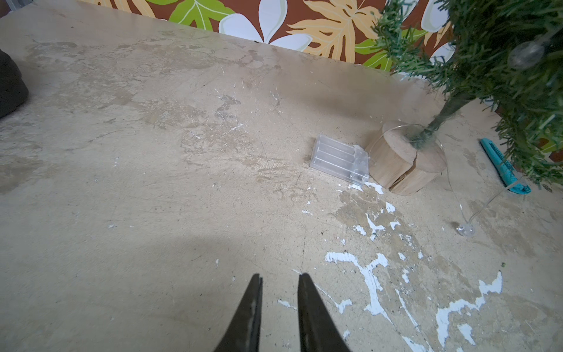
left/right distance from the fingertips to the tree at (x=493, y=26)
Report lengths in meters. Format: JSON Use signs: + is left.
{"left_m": -0.177}
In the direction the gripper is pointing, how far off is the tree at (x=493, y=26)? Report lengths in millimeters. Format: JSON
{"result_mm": 135}
